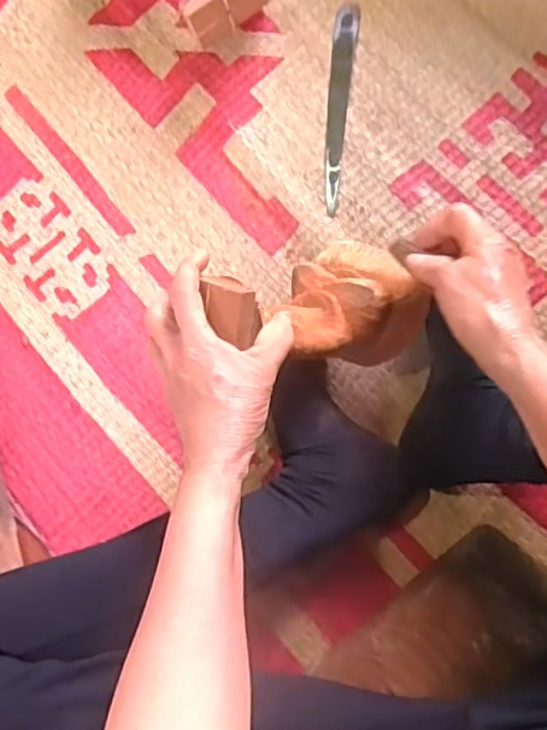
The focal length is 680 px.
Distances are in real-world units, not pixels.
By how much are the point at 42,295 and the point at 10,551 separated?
0.24m

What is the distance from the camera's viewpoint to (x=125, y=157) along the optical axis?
2.154ft

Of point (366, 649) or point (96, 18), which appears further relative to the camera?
point (96, 18)

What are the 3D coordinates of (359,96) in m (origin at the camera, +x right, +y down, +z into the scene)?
(0.079, -0.246, 0.614)

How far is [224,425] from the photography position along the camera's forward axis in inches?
17.04

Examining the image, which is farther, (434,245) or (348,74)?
(348,74)

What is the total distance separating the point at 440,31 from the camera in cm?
59.3

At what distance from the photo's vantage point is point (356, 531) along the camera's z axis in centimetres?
61.0

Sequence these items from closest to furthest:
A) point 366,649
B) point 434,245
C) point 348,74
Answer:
point 434,245 < point 366,649 < point 348,74

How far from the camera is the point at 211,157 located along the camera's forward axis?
25.20 inches

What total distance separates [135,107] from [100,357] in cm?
24.2

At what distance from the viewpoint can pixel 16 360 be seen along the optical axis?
0.68 metres

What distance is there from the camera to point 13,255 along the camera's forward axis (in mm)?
665

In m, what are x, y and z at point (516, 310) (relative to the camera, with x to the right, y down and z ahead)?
(0.154, -0.035, 0.427)

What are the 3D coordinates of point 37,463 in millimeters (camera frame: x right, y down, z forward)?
(-229, 95, 676)

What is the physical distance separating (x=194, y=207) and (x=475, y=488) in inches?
14.30

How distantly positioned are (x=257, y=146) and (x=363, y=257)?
16.0 cm

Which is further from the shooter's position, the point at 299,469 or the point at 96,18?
the point at 96,18

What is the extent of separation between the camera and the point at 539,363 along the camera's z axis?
16.00 inches

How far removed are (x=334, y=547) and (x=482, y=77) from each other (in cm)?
43.8

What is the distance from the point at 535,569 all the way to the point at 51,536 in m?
0.44

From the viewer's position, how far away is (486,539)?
0.56 meters

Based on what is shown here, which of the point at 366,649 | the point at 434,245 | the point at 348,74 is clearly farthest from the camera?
the point at 348,74
